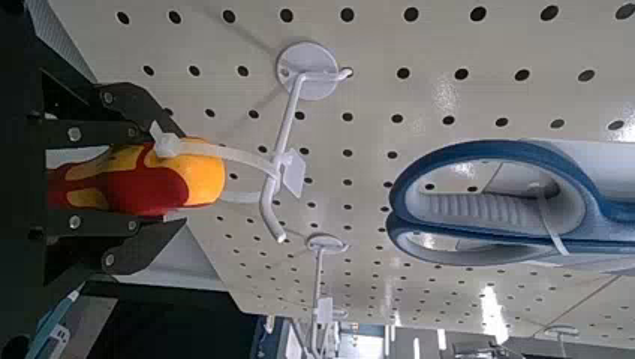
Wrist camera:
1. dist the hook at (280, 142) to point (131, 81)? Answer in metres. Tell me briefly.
Somewhere around 0.122 meters.
